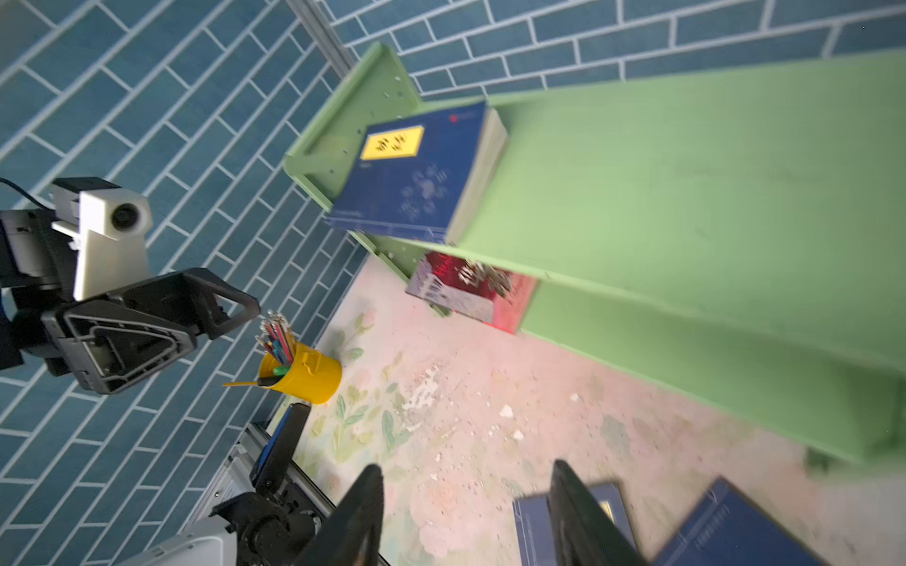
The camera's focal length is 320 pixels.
1. From the viewpoint of someone standing in front of the camera but facing toward the lens, on which side, right or left, does the red book at [489, 293] sit relative to the dark blue book at [728, 535]?
right
2. Someone facing the camera is told to glance toward the dark blue book at [728, 535]. With 12 o'clock straight ahead, should they glance nearer 9 o'clock or 3 o'clock?
9 o'clock
